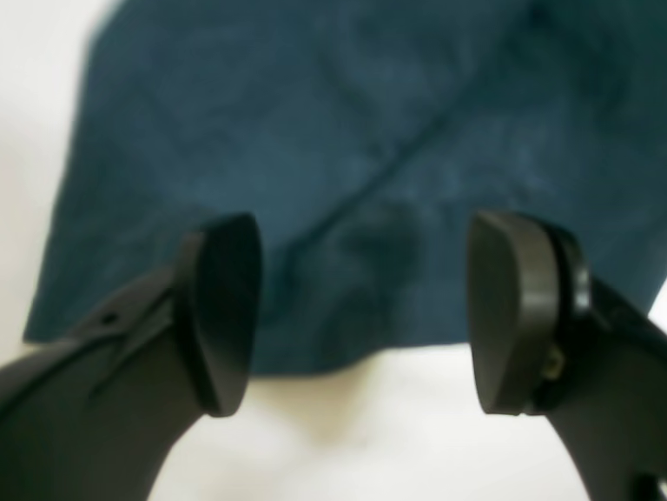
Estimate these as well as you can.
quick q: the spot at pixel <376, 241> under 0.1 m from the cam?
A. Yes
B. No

B. No

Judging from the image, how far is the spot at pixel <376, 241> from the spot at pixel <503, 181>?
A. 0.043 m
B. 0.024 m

A. 0.043 m

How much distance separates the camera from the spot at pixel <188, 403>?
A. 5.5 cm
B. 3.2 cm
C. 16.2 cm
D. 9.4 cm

D. 9.4 cm

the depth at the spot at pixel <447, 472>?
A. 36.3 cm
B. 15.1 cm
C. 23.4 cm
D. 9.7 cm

B. 15.1 cm

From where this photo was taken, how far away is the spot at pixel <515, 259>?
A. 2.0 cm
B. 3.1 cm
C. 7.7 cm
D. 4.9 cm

C. 7.7 cm

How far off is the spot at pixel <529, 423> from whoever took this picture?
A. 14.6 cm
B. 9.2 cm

A. 14.6 cm

